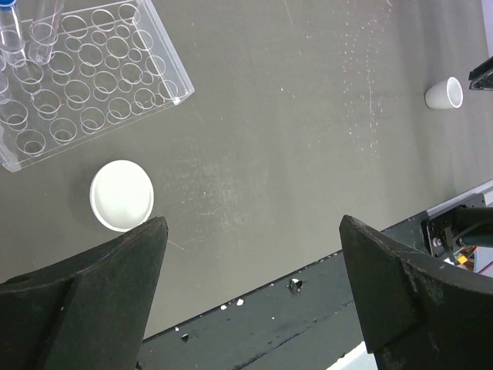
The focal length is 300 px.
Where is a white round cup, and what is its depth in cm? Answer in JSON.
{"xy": [122, 192], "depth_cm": 22.0}
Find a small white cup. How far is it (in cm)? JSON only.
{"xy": [445, 95], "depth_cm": 43.8}
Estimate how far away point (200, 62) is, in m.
0.27
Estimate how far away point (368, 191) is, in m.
0.39
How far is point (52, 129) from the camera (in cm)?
21.0
